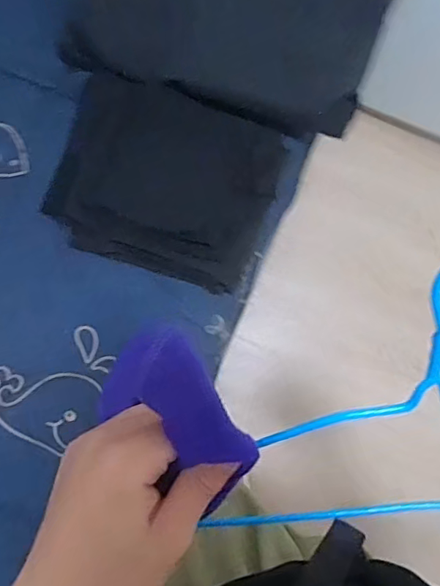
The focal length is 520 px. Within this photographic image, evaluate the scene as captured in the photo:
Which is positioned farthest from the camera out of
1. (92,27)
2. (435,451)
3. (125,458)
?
(435,451)

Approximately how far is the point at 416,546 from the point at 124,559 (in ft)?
4.173

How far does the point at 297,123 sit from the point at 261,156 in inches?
3.99

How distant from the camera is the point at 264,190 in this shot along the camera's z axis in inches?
33.82

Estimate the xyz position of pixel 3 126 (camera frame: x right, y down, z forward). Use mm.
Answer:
(-379, -292, 882)

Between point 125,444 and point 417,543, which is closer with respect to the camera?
point 125,444

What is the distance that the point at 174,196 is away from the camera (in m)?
0.852

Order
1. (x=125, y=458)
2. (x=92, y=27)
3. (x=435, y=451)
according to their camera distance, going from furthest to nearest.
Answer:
(x=435, y=451)
(x=92, y=27)
(x=125, y=458)

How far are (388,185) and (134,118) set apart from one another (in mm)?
802

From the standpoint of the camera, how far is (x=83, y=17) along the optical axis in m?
0.850

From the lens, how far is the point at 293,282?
1325mm

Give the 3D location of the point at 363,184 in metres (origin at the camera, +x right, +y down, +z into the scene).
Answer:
(0.373, -0.286, 1.378)

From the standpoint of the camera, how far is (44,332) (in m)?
0.869

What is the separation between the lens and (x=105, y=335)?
87.6 cm

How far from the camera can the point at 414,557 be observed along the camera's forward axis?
1317 mm

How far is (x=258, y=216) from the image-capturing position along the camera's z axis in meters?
0.867

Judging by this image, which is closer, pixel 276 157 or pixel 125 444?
pixel 125 444

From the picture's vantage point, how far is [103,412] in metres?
0.865

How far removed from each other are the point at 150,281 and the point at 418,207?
865 mm

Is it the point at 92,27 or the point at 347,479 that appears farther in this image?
the point at 347,479

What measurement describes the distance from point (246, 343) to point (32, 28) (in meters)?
0.825

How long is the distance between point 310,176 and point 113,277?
2.231ft

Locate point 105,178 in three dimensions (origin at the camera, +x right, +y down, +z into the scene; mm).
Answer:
(-195, -196, 872)
